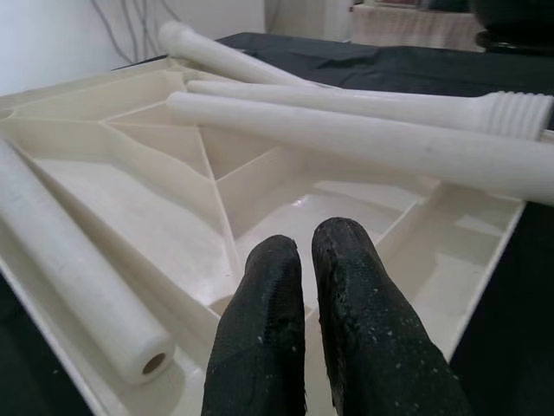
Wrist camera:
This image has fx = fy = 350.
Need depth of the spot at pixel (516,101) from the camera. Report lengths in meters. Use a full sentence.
In this image, the depth of the spot at pixel (516,101) is roughly 0.202 meters.
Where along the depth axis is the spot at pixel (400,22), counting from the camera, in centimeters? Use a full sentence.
Measured from the camera, the spot at pixel (400,22) is 100.6 centimeters away.
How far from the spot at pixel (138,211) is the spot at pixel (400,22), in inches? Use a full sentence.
The direct distance between the spot at pixel (400,22) and the spot at pixel (138,211) works out to 40.8 inches.
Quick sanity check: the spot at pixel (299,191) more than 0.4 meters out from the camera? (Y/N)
N
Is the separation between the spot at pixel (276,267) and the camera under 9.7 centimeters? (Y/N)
Y
